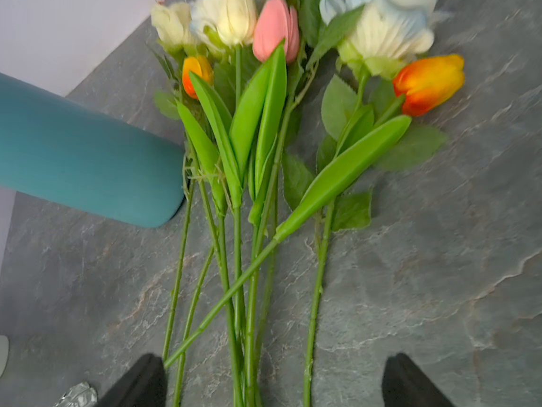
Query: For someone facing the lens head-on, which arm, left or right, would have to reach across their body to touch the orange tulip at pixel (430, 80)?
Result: right
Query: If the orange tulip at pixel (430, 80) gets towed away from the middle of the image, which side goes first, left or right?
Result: right
